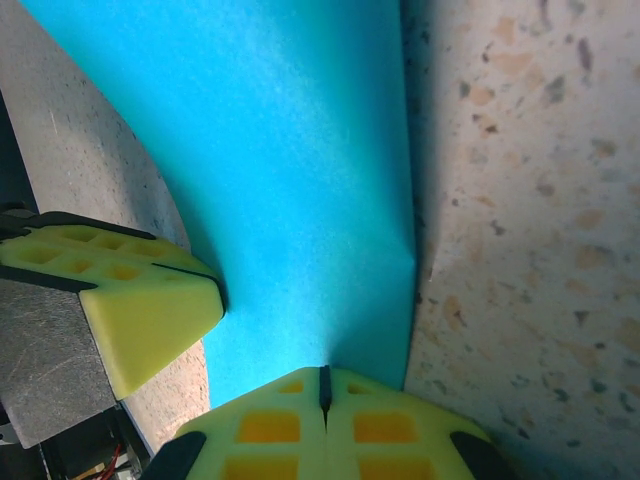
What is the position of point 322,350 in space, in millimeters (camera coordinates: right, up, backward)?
(0, -25, -94)

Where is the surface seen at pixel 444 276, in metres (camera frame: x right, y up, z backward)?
(0.020, -0.005, -0.063)

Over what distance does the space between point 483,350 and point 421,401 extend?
0.74 inches

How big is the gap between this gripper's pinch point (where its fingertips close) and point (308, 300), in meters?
0.022

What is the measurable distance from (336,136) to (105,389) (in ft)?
0.317

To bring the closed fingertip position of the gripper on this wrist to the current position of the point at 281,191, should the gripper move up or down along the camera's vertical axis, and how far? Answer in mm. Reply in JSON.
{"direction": "up", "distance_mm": 46}

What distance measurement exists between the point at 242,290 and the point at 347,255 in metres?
0.053

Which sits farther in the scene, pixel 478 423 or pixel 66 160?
pixel 66 160

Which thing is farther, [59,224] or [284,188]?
[59,224]

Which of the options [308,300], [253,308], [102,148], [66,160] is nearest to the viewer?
[308,300]

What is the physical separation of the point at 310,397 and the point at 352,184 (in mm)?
41

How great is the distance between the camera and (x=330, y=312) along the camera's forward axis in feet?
0.284

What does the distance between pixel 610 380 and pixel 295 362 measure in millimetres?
74

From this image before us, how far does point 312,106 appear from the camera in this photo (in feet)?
0.221

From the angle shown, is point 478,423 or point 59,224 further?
point 59,224

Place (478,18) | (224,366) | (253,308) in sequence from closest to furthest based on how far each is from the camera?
(478,18) → (253,308) → (224,366)

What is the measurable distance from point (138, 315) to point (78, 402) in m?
0.031

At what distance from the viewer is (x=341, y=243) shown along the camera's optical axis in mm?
76

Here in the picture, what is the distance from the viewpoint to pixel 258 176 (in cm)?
9.1

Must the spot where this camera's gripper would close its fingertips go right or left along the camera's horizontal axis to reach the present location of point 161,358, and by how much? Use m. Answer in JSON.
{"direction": "left", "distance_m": 0.049}

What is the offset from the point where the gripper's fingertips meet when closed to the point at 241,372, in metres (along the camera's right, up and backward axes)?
(-0.030, -0.011, -0.045)

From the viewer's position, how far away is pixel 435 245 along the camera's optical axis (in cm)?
6.2

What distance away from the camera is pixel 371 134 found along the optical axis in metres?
0.061

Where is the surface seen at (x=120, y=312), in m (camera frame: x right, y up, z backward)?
(-0.054, -0.018, -0.105)

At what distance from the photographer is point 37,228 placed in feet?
0.421

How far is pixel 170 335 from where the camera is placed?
0.383ft

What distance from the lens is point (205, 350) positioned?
160 mm
